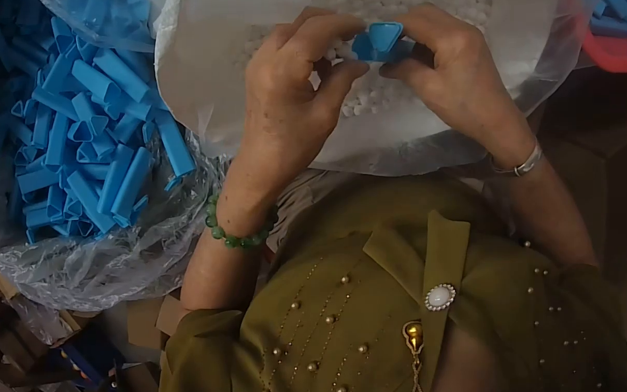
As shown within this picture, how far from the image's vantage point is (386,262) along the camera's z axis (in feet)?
0.708

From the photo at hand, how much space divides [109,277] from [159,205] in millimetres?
149

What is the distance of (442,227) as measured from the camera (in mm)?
229

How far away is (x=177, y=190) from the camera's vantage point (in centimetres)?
38.1

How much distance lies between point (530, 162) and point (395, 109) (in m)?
0.141

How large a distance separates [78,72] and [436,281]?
428mm

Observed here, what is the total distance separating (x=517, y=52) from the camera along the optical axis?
23.3 cm

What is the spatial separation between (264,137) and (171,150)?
20.6cm

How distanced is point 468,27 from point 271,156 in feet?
0.540

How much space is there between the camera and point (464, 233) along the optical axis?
0.214m

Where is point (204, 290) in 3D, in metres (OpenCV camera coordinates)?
(-0.102, 0.089, 0.278)

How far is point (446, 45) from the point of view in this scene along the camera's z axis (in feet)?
0.600

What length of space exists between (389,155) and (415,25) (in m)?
0.117

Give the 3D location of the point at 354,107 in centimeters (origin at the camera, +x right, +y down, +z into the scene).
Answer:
(4.1, -8.8, 30.7)

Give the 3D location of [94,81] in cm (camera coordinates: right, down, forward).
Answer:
(-25.1, -12.4, 28.4)

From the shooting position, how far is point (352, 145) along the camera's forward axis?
1.013ft

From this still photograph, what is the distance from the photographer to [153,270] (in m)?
0.395

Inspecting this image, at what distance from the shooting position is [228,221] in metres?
0.236

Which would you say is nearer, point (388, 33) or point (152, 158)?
point (388, 33)
